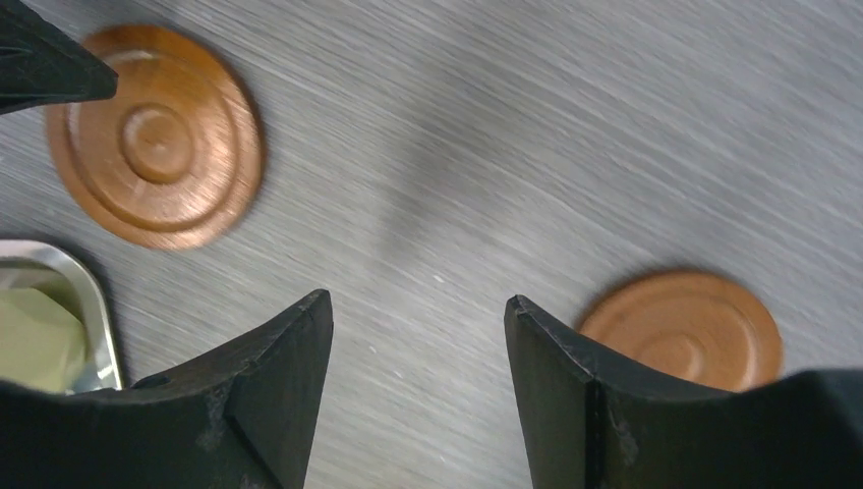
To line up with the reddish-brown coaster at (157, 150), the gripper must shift left.
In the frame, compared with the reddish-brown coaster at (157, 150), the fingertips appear lower.
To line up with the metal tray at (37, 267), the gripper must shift left.
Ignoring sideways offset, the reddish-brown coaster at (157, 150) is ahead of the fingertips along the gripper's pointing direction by 10 cm.
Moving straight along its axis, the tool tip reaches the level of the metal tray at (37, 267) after 7 cm.
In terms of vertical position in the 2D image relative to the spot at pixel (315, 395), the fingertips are further up.
